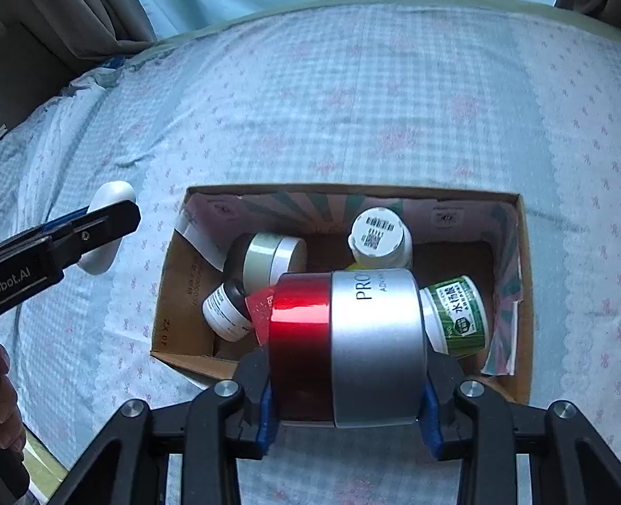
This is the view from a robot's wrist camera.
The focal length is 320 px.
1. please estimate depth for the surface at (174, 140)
Somewhere near 48.5 centimetres.
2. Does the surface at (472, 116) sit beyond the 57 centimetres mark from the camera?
Nope.
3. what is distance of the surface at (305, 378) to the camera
Its depth is about 7.5 centimetres.
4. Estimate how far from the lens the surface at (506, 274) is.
I'd say 23.0 centimetres.
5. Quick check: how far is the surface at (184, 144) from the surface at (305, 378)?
Straight line: 49.2 centimetres.
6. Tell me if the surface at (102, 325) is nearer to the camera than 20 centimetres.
Nope.
